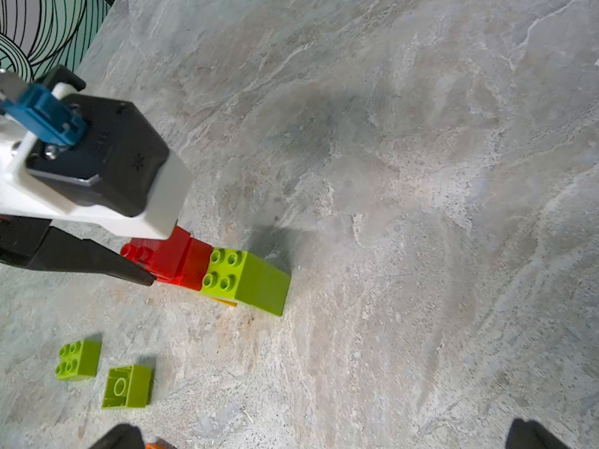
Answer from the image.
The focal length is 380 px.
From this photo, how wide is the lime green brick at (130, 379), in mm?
40

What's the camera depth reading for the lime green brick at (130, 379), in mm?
312

